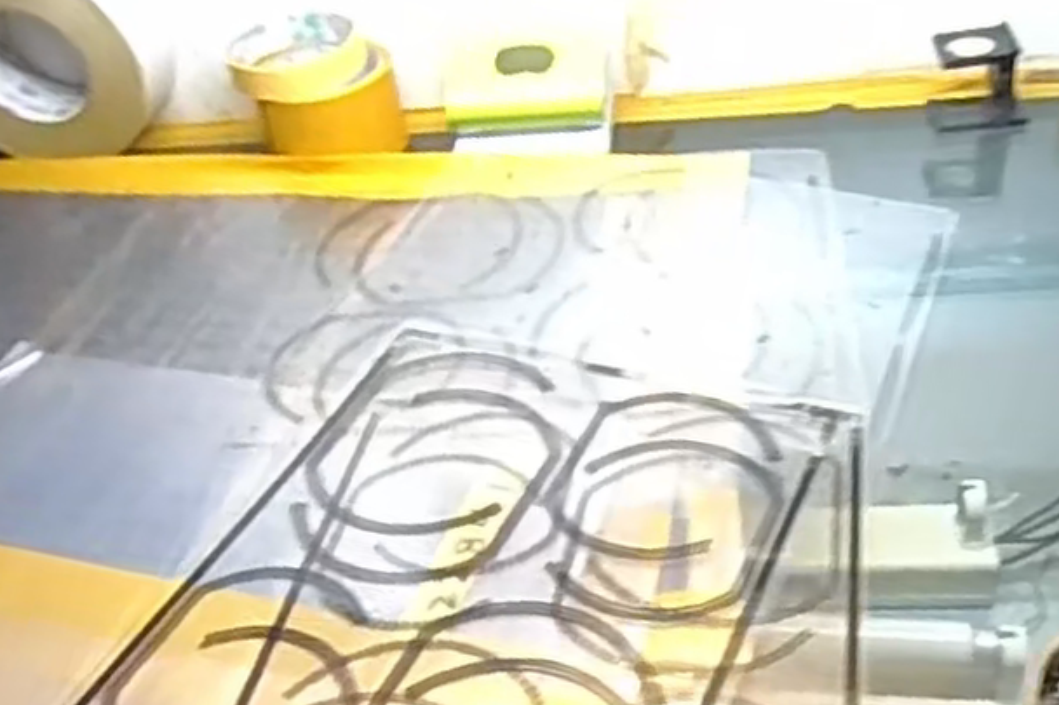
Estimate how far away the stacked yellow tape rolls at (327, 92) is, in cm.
74.5
